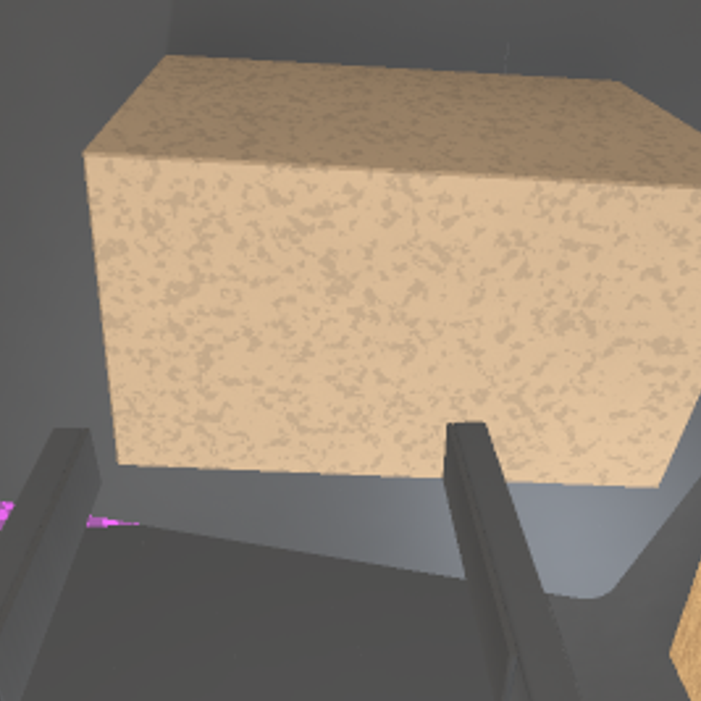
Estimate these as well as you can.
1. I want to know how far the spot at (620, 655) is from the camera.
1.921 meters
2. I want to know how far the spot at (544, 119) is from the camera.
0.188 meters
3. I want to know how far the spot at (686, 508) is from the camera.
1.551 meters
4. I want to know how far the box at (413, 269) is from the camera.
0.167 meters
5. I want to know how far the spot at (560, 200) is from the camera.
0.156 meters
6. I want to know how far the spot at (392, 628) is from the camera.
0.673 meters
